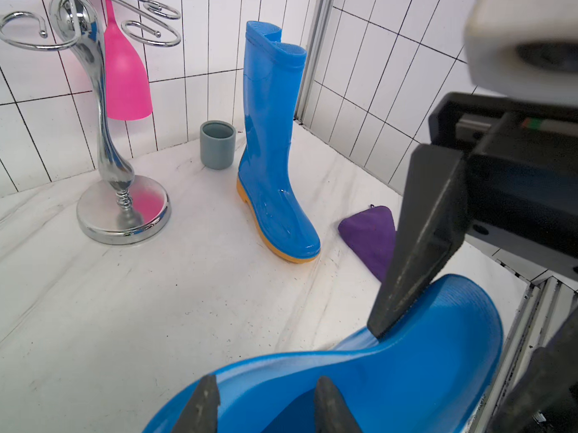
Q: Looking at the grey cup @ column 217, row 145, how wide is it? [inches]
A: 2.8 in
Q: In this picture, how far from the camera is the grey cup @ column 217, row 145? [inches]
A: 22.2 in
